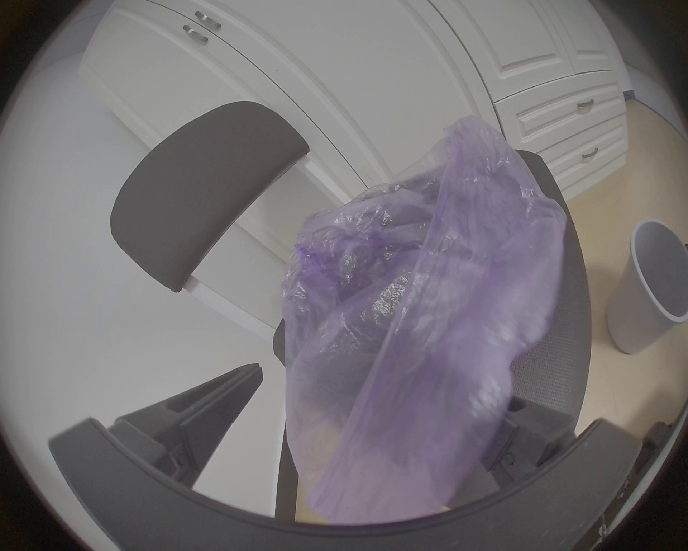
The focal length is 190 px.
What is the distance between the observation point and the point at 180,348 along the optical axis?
43.8cm

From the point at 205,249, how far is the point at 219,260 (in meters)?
0.511

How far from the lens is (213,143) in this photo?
0.234m

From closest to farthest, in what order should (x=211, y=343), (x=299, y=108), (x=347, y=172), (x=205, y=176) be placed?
(x=205, y=176), (x=299, y=108), (x=347, y=172), (x=211, y=343)

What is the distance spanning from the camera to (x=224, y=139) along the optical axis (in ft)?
0.799

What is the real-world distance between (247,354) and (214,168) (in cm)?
62.3

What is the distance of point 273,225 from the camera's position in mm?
563

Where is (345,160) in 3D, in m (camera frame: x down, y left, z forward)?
(-0.288, -0.004, 0.419)

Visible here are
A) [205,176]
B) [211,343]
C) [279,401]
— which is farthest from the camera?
[279,401]

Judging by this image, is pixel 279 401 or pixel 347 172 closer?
pixel 347 172

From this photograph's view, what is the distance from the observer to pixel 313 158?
41.5 centimetres

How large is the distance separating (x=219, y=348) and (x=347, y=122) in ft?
2.524

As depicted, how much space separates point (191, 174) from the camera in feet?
0.714

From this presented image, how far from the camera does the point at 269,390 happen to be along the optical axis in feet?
2.024

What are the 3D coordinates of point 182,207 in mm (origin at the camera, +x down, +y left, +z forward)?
(-103, 241, 213)

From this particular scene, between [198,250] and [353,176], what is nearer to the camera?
[198,250]

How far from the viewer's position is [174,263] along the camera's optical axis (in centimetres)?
21.0

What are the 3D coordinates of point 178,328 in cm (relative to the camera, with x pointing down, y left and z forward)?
(16.7, 52.7, 45.7)

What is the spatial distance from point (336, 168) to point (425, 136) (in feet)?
0.772

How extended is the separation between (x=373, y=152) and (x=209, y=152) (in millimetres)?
354

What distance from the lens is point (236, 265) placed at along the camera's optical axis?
0.725 metres

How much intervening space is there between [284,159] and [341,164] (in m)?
0.165
